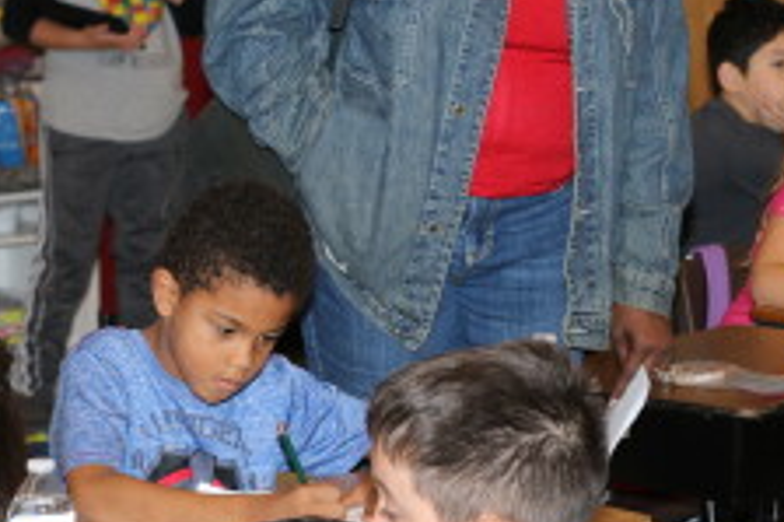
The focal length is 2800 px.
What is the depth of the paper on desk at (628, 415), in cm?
290.8
